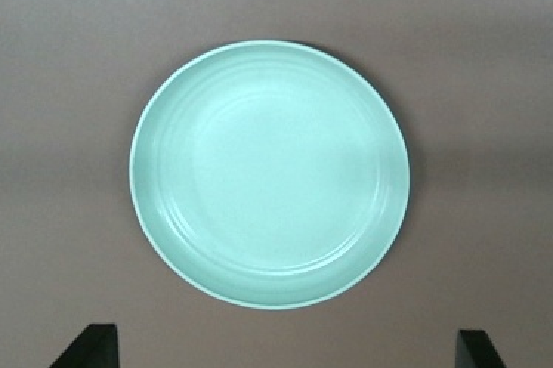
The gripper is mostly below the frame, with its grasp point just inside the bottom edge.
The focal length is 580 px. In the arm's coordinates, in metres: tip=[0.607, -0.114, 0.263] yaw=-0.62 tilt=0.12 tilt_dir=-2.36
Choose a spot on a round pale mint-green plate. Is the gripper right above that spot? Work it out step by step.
Round pale mint-green plate: pixel (268, 163)
Where the gripper would land: (317, 151)
Offset right in the picture ≈ -0.037 m
Offset up in the picture ≈ -0.009 m
Picture right, in the arm's axes = (cos(yaw), sin(yaw)) = (cos(-0.62), sin(-0.62)) = (0.814, -0.581)
Picture up, in the arm's axes = (-sin(yaw), cos(yaw)) = (0.581, 0.814)
Move = offset right × picture right + offset up × picture up = -0.037 × (0.814, -0.581) + (-0.009) × (0.581, 0.814) = (-0.035, 0.014) m
Target = tip + move = (0.607, -0.114) + (-0.035, 0.014) = (0.572, -0.100) m
Length of the move = √((-0.035)² + 0.014²) = 0.038 m
Lined up (within 0.02 m)? 0.038 ≥ 0.02, so no
